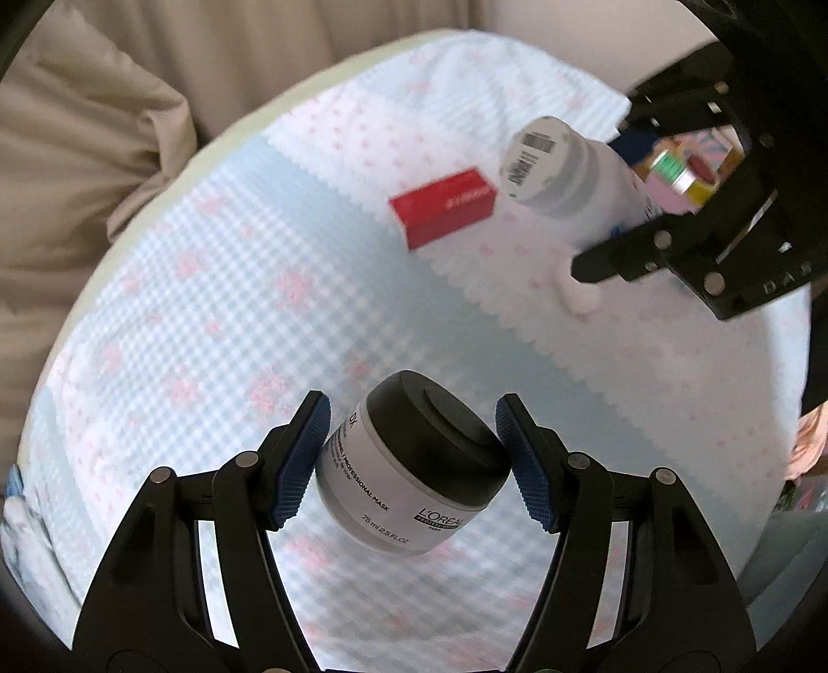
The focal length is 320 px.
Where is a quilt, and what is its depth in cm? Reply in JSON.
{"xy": [218, 290], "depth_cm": 26.8}
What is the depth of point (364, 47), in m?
0.535
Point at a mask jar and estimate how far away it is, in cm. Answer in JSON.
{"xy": [414, 469], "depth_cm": 7.0}
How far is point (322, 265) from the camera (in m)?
0.273
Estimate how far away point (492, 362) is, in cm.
23.6
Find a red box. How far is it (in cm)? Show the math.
Location: (444, 206)
Edges: (435, 181), (457, 231)
Apparent span = √((457 - 435)² + (231 - 181)²) = 55 px
Actual span ≈ 4.9 cm
Distance = focal length · actual span / apparent span = 320 · 4.9 / 55 = 28.5 cm
